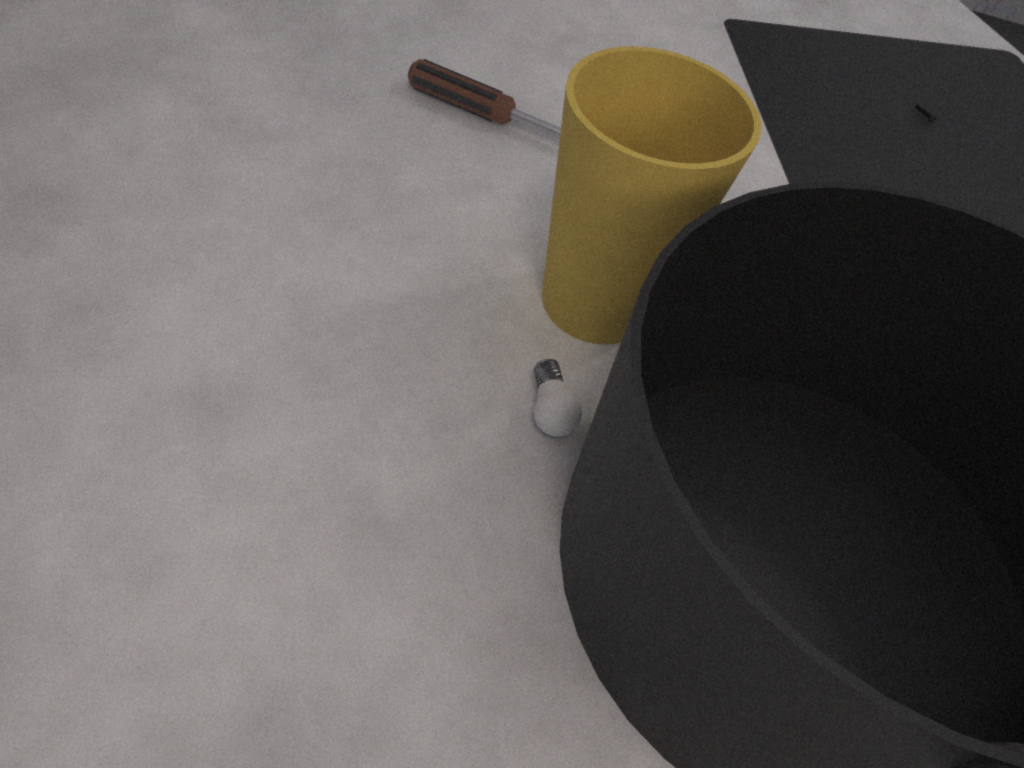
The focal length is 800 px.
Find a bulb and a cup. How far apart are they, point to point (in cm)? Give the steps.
Bulb: pixel (554, 401), depth ≈ 33.4 cm
Cup: pixel (632, 189), depth ≈ 29.8 cm
Offset across the image ≈ 8.4 cm
Depth offset = 33.4 - 29.8 = 3.6 cm
Straight-line distance = sqrt(offset across the image^2 + depth offset^2) = sqrt(8.4^2 + 3.6^2) = 9.1 cm
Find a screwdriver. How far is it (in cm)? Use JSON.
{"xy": [471, 96], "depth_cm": 46.3}
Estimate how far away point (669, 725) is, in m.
0.26
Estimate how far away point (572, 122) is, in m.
0.30
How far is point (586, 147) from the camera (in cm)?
29.8
